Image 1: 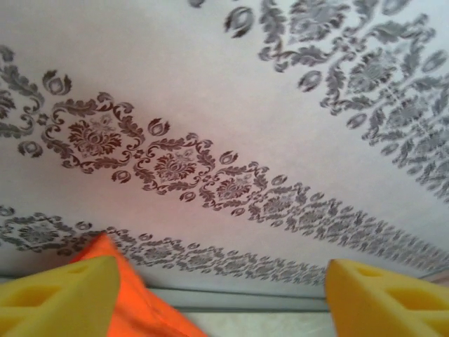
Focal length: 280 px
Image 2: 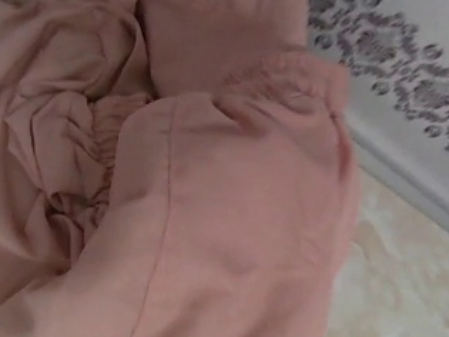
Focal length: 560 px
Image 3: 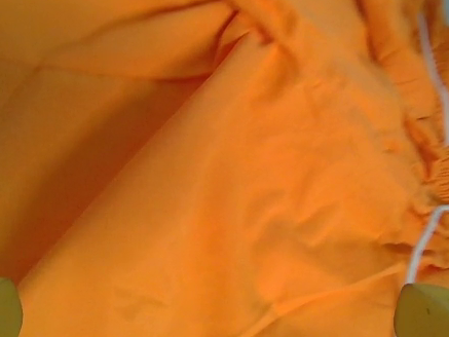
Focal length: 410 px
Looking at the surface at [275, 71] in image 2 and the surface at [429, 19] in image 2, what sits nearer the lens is the surface at [275, 71] in image 2.
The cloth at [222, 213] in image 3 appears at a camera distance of 23.7 centimeters.
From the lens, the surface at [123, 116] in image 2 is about 30.4 centimeters away.
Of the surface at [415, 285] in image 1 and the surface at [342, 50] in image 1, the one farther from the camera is the surface at [342, 50] in image 1.
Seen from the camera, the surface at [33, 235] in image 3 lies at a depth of 18.1 centimeters.
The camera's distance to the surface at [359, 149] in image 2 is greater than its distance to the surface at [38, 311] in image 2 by 24.6 centimeters.
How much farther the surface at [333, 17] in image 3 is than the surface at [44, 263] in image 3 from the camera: 17.0 centimeters.
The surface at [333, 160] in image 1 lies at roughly 23.3 centimeters from the camera.
